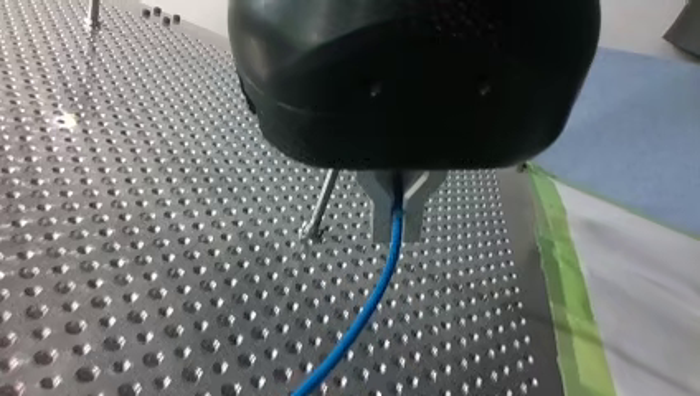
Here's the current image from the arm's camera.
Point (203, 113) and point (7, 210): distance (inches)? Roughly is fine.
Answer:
~9 inches.
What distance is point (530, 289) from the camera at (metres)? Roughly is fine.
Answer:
~0.42 metres.
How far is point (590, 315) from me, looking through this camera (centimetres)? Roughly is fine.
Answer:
~42 centimetres.
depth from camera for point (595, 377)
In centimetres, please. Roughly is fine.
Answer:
~35 centimetres.
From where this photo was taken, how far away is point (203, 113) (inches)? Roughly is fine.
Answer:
~19 inches.
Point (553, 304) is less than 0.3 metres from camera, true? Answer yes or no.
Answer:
No.
